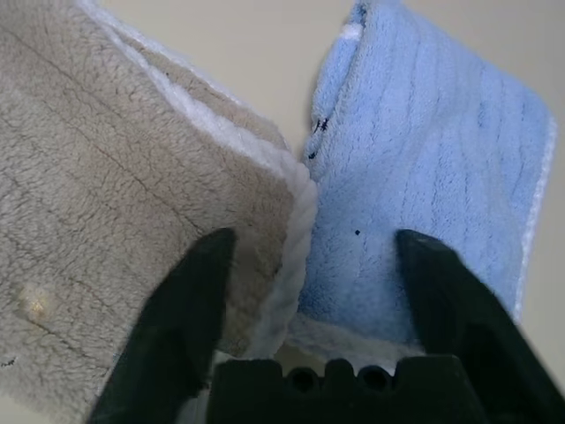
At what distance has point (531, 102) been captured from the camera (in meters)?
0.166

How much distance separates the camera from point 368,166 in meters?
0.126

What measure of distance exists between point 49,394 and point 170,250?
0.052m

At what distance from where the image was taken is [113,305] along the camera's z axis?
0.100 metres

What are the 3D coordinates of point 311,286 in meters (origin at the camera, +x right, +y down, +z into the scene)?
(0.011, 0.023, 0.108)

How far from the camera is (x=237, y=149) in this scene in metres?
0.117

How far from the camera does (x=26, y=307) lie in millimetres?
95

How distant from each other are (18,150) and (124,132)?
3.2cm

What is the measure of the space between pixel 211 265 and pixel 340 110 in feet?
0.254

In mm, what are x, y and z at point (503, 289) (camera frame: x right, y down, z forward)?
(87, 29, 132)

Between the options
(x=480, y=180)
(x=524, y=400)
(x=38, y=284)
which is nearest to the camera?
(x=524, y=400)

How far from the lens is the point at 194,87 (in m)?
0.124

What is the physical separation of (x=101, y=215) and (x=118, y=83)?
0.043 metres

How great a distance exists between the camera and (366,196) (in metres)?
0.123

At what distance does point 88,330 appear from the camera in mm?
97

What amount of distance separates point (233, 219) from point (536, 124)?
153mm

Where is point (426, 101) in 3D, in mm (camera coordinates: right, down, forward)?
(60, -45, 139)

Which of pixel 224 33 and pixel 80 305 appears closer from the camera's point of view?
pixel 80 305

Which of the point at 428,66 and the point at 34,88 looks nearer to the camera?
the point at 34,88

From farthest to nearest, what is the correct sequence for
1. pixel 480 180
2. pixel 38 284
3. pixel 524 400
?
pixel 480 180
pixel 38 284
pixel 524 400

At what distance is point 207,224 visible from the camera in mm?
113

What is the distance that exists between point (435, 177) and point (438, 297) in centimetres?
6.0
